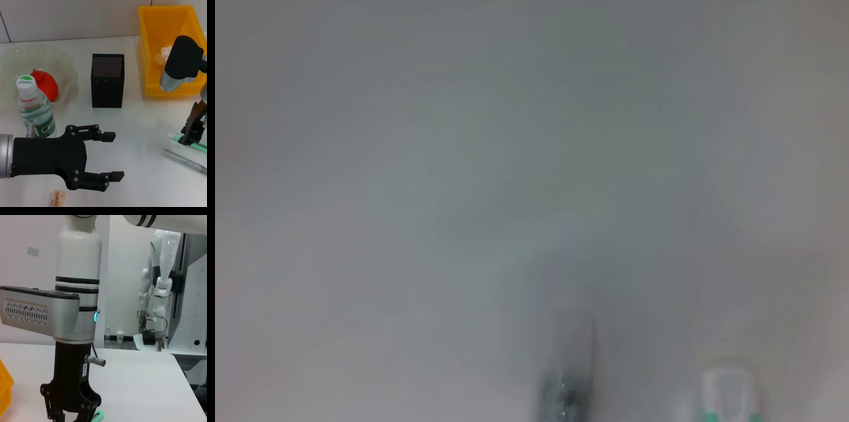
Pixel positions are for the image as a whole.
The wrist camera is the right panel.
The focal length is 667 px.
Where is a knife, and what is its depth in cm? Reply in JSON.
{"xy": [728, 397], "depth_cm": 19.5}
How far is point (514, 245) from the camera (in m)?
0.203
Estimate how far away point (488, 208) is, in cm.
20.5
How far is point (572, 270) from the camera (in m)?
0.202
